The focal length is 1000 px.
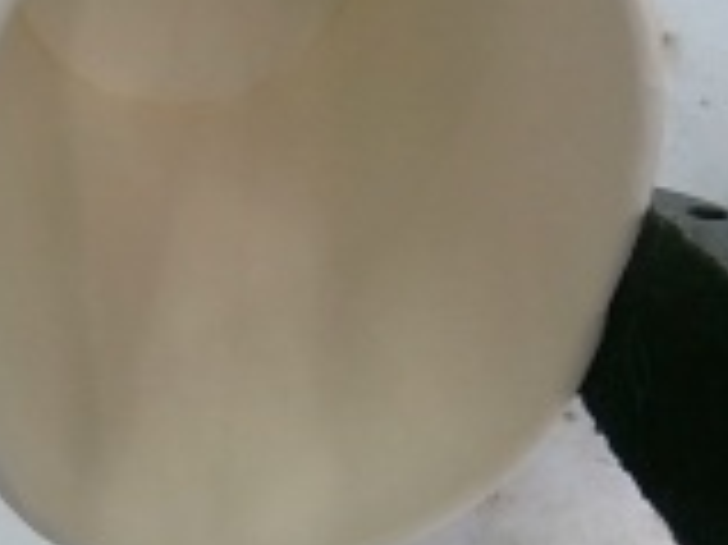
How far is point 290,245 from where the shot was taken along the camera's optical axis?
0.150 metres

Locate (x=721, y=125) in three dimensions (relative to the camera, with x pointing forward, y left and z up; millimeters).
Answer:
(281, -92, 38)

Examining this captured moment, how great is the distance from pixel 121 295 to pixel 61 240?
11mm

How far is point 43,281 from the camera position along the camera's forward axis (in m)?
0.116

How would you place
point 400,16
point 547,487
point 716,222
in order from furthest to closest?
point 547,487 > point 400,16 > point 716,222

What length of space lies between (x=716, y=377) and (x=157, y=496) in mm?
58

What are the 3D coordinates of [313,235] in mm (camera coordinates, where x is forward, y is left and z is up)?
(149, 8, 5)

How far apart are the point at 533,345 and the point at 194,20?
0.264ft

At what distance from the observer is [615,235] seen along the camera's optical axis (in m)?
0.107

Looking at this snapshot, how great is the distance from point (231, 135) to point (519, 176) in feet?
0.209

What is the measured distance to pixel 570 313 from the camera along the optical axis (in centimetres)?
11.2

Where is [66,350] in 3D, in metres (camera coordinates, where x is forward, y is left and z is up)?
(0.113, 0.035, -0.009)

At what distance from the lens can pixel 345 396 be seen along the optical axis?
130 mm

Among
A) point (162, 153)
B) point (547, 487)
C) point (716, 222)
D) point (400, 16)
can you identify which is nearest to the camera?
point (716, 222)

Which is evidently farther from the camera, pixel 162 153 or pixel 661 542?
pixel 661 542

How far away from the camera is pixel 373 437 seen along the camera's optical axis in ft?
0.412

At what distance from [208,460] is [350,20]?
74mm

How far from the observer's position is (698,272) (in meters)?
0.097

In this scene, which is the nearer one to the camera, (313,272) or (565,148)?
(565,148)

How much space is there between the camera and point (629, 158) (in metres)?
0.103

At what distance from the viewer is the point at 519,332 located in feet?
0.387

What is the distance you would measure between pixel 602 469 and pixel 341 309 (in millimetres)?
127

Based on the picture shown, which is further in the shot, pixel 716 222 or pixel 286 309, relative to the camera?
pixel 286 309
